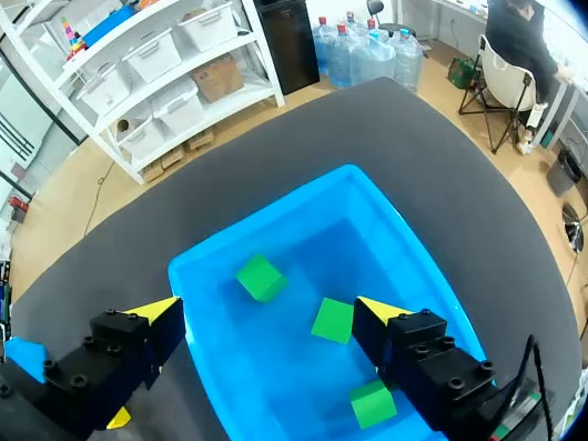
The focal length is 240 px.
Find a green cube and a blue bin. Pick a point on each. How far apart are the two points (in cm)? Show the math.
Green cube: at (259, 277), depth ≈ 18.8 cm
Blue bin: at (277, 382), depth ≈ 16.7 cm
Gap across the image ≈ 9.5 cm
Depth gap = 18.8 - 16.7 = 2.1 cm
Total distance = sqrt(gap across the image^2 + depth gap^2) = sqrt(9.5^2 + 2.1^2) = 9.7 cm
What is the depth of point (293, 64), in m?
1.286
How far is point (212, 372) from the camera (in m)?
0.133
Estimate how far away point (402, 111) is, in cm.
27.9
